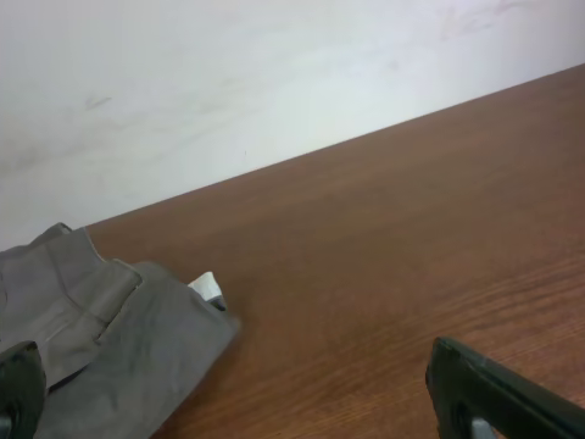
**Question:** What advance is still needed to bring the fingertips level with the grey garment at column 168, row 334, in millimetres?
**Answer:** Around 149 millimetres to go.

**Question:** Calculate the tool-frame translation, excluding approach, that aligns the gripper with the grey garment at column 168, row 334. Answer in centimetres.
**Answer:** To center the grey garment at column 168, row 334 on the tool axis, the gripper moves 5.0 centimetres to the left and 12.8 centimetres down.

